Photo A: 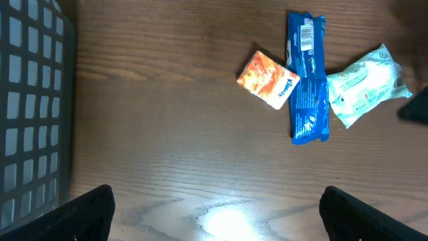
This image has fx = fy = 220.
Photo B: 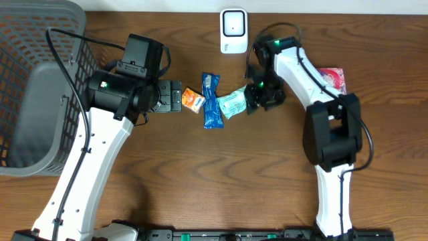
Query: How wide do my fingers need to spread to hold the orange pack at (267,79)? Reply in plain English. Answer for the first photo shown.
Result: Approximately 5.1 cm.
